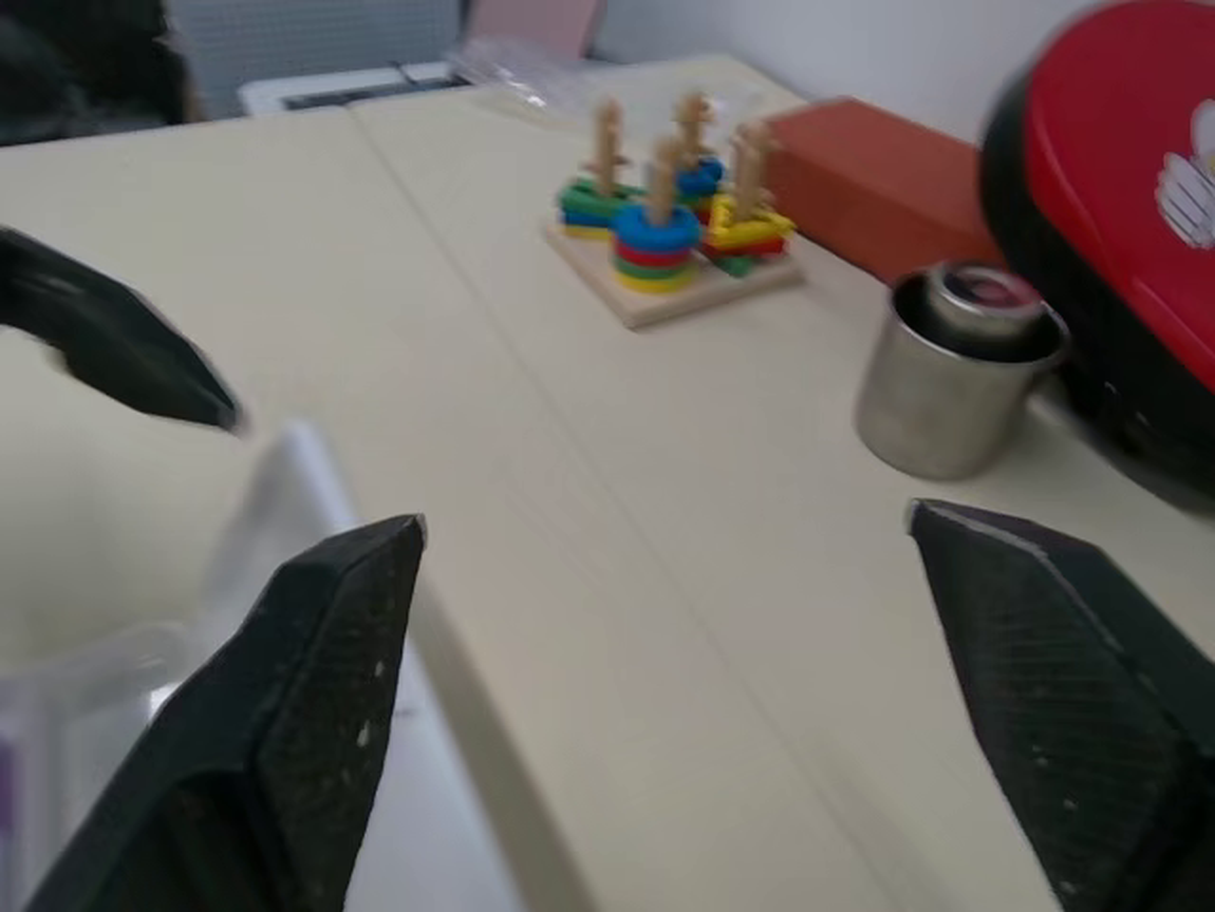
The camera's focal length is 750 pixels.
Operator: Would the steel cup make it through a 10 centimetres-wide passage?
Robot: yes
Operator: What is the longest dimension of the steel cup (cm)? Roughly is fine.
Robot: about 10 centimetres
